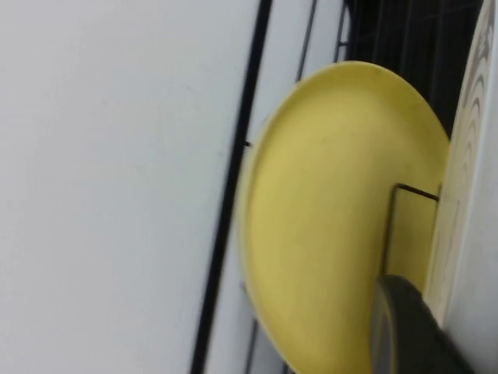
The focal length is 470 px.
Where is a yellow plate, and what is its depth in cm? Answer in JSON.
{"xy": [353, 132], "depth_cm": 32.0}
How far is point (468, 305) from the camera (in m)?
0.10
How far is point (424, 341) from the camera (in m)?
0.08
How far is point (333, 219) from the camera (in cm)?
31.5
